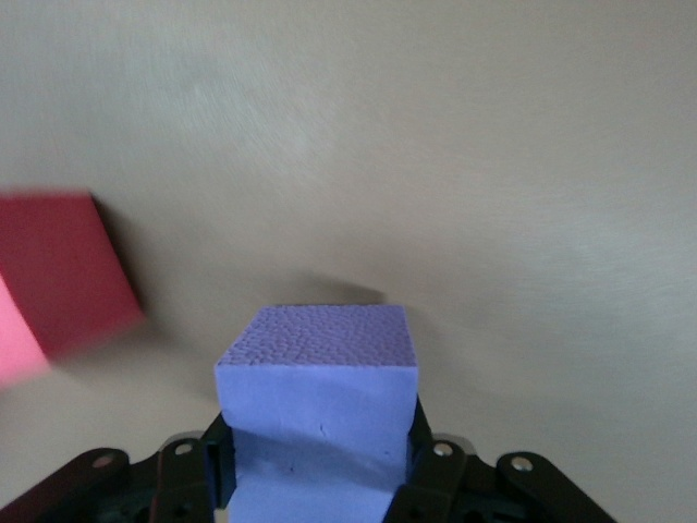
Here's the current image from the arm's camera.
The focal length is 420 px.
Q: If you measured straight from point (161, 415) to the red block @ (61, 272) with a ruler, what would you get (inches)? Answer in JSON.
A: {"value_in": 3.4}
Q: Is point (451, 313) or point (309, 490) the nearer one? Answer in JSON.
A: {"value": "point (309, 490)"}
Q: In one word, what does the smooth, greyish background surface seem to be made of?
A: Metal
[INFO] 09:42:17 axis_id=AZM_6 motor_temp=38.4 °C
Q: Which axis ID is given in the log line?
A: The axis ID in the log line is AZM_6.
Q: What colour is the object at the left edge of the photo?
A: Red and pink
Q: which of the red block @ (61, 272) and point (467, 183) does the camera see from farther away
Answer in JSON.
A: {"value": "point (467, 183)"}
Q: Estimate depth: point (161, 415). Measure in inches. Answer in JSON.
A: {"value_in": 8.0}
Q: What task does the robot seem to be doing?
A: Gripping a bluish-purple block
